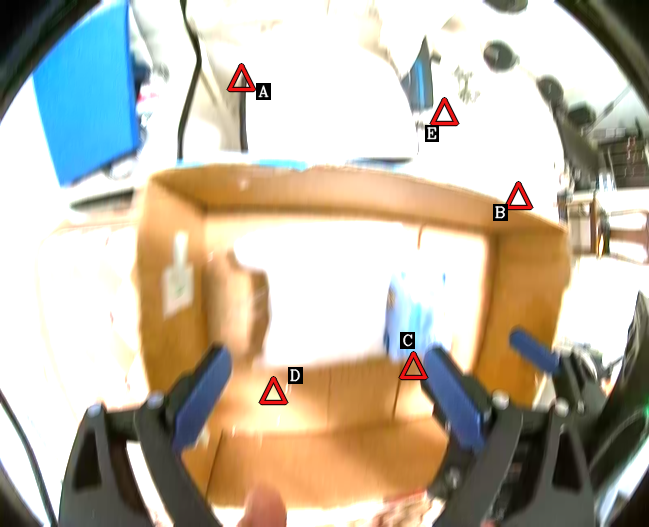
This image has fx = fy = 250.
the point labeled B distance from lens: 1120 mm
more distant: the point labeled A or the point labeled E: The point labeled E
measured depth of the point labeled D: 240 mm
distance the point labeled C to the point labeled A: 753 mm
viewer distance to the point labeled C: 264 mm
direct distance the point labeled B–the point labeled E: 676 mm
